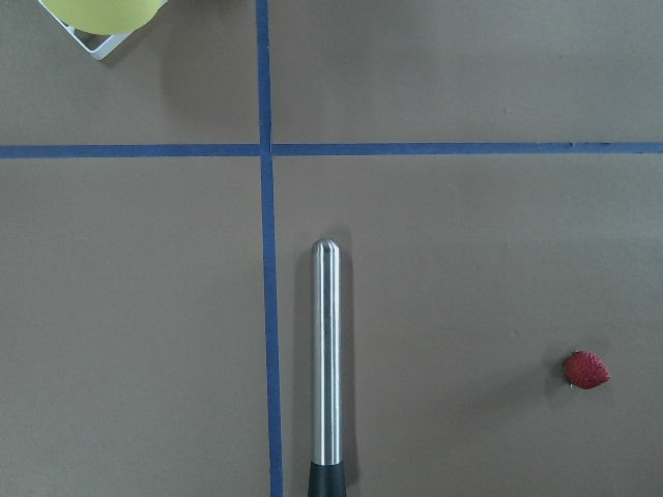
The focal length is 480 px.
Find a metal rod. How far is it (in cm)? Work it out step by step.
Pixel: (327, 419)
Opposite edges: (326, 239), (326, 465)
Size in the image = 465 - 239 = 226 px
True size ~ 17.3 cm
Distance = focal length * true size / size in the image = 480 * 17.3 / 226 = 36.7 cm
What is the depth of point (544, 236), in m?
0.414
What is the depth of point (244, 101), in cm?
38.7
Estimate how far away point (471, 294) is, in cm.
40.5
